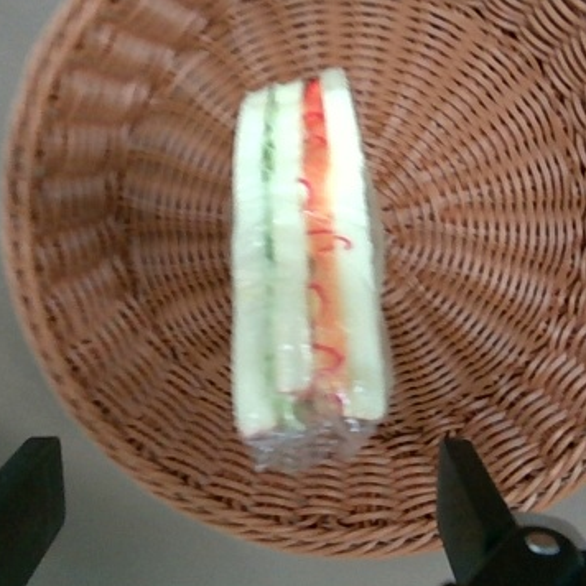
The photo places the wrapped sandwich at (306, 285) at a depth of 209 mm.
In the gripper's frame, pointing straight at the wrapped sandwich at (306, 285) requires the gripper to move up.
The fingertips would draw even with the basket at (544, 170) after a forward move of 137 mm.
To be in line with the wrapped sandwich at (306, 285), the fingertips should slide 14 mm to the right.
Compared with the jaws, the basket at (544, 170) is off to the right.
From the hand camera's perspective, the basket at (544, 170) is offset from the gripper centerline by 64 mm up.
